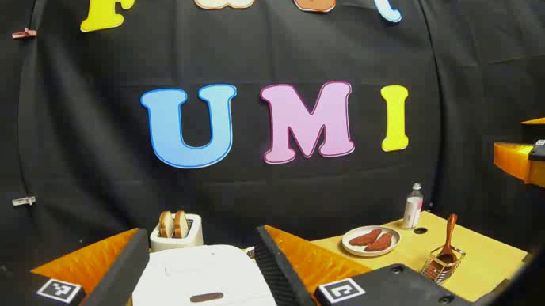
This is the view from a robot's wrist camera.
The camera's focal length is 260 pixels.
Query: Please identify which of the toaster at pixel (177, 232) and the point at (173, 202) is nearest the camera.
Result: toaster at pixel (177, 232)
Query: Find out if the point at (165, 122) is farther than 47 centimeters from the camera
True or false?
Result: true
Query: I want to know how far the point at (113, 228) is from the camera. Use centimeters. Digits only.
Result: 79.4
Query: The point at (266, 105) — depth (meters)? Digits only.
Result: 0.866
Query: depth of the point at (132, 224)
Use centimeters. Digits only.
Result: 81.0
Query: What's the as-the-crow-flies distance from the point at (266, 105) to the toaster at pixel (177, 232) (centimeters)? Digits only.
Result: 55.0
